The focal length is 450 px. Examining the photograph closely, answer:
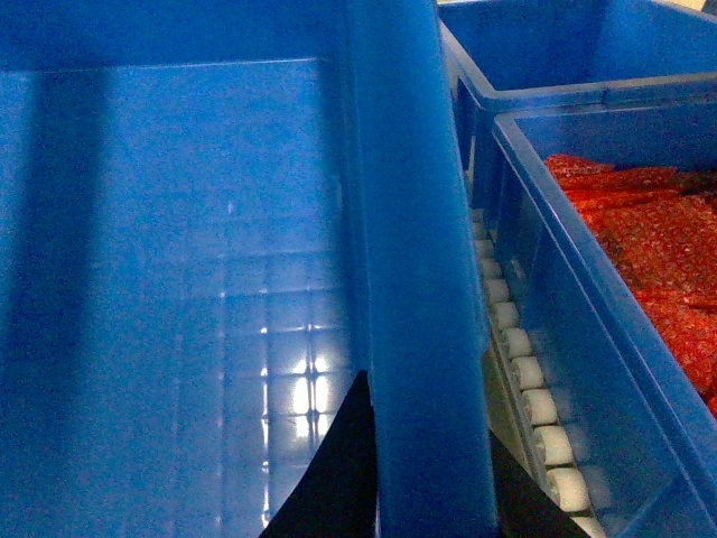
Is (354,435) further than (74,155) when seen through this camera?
No

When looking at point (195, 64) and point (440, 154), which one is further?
point (195, 64)

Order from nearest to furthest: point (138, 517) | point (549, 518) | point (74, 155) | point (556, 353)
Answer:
point (549, 518)
point (138, 517)
point (74, 155)
point (556, 353)

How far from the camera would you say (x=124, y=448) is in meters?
0.207

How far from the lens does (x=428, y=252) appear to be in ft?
0.229

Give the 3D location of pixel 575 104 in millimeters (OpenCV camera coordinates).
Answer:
(203, -171, 441)

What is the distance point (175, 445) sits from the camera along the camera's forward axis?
0.683 ft

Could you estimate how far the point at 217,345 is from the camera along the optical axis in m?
0.224

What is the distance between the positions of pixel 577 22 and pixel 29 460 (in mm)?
945

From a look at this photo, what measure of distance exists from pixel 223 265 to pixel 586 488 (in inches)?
12.30

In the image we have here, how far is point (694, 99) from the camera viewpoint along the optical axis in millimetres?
441

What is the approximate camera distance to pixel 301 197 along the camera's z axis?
9.83 inches

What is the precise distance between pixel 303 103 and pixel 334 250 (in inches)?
3.73

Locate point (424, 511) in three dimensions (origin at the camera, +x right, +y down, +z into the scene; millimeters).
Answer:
(8, 32, 62)

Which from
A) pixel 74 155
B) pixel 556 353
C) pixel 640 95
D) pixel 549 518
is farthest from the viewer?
pixel 640 95

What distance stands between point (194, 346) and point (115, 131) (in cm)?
13.7

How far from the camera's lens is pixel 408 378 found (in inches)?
2.60

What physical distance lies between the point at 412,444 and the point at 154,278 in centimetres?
20.7

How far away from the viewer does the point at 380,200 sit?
2.91 inches

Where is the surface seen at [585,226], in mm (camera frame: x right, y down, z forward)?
(142, -34, 294)

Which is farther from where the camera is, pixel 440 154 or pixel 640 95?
pixel 640 95

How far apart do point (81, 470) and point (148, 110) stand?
0.195 meters

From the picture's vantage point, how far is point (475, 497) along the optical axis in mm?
61
